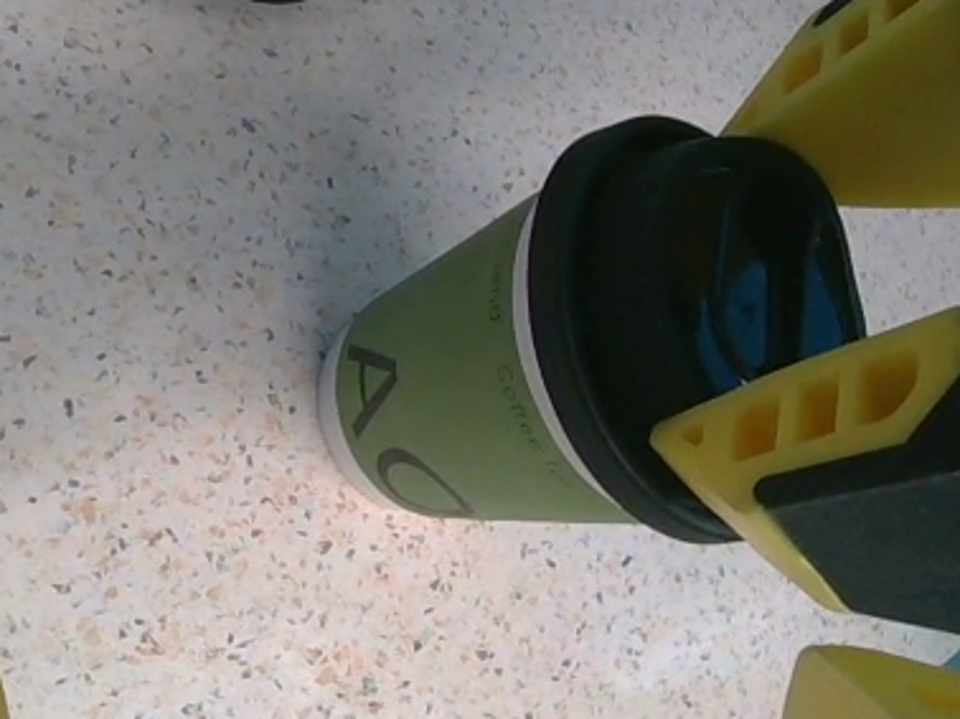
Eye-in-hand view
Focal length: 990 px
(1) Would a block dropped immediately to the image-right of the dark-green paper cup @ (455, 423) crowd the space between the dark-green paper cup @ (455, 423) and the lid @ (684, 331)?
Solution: yes
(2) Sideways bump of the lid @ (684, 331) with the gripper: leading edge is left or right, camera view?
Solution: right
